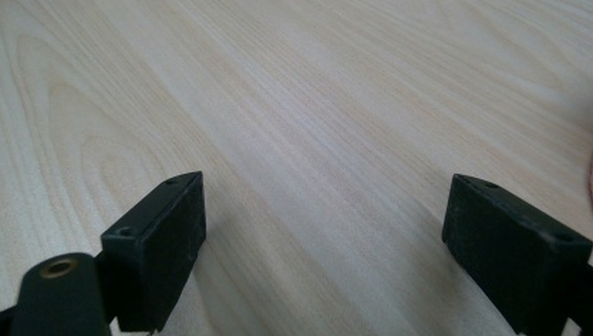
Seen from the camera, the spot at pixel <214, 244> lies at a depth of 10 centimeters.
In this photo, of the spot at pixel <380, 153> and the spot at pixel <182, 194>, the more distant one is the spot at pixel <380, 153>.
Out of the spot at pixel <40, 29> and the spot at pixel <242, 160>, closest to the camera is the spot at pixel <242, 160>.
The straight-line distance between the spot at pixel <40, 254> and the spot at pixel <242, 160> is 7 centimeters.
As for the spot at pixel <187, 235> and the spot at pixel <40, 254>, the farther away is the spot at pixel <40, 254>.
